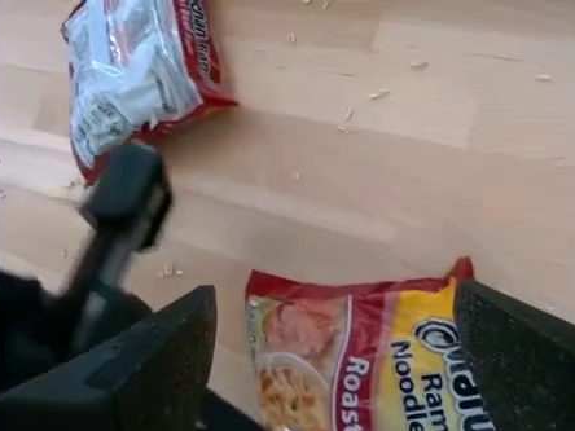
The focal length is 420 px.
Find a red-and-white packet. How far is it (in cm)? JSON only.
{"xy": [145, 62], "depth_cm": 24.3}
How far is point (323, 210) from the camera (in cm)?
23.8
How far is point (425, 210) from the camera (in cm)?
22.1
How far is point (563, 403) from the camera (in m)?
0.069
